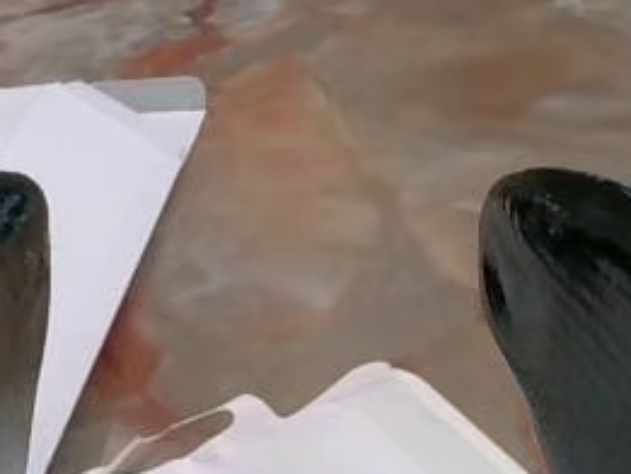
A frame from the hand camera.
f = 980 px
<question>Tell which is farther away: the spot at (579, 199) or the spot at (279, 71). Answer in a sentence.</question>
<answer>In terms of distance to the camera, between the spot at (579, 199) and the spot at (279, 71) the larger belongs to the spot at (279, 71).</answer>
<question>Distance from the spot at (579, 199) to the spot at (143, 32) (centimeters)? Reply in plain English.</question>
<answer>Straight-line distance, the spot at (143, 32) to the spot at (579, 199): 45.1 centimeters.</answer>
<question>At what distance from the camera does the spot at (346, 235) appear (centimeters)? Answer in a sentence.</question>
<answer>From the viewpoint of this photo, the spot at (346, 235) is 31.9 centimeters away.</answer>
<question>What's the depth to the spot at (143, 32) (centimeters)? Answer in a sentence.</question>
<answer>The camera sees the spot at (143, 32) at a depth of 51.3 centimeters.</answer>
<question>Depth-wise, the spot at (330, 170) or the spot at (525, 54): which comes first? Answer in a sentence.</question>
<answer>Comparing how far the spot at (330, 170) and the spot at (525, 54) are from the camera, the nearer is the spot at (330, 170).</answer>
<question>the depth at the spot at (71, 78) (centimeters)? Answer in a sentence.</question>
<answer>From the viewpoint of this photo, the spot at (71, 78) is 47.0 centimeters away.</answer>
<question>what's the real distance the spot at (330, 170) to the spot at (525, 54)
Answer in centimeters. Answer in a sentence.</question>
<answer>The real-world distance between the spot at (330, 170) and the spot at (525, 54) is approximately 11.3 centimeters.</answer>
